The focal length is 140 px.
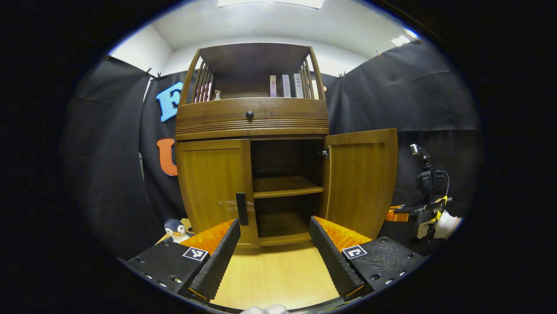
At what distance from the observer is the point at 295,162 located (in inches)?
31.27

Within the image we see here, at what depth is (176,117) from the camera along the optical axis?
0.374 metres

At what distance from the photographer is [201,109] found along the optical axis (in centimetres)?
39.3

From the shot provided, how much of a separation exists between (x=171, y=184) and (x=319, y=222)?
1002 mm

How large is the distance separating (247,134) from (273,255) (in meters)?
0.585

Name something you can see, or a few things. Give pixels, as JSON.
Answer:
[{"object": "bench", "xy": [274, 274]}]

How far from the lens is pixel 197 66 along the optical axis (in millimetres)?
771

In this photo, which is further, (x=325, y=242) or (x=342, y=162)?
(x=342, y=162)

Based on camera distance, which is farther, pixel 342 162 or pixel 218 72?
pixel 218 72

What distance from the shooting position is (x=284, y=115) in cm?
43.1

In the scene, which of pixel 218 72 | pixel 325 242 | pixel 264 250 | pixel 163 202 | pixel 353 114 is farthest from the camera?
pixel 353 114

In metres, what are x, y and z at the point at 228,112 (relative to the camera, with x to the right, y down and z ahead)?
(-0.157, -0.170, 0.407)

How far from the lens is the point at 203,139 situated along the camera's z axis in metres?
0.402

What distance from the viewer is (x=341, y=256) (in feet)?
0.210

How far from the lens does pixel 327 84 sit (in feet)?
3.479

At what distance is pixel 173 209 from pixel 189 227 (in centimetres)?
24.5

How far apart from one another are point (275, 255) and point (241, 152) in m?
0.526

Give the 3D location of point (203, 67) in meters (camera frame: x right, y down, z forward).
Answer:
(-0.395, -0.551, 0.507)
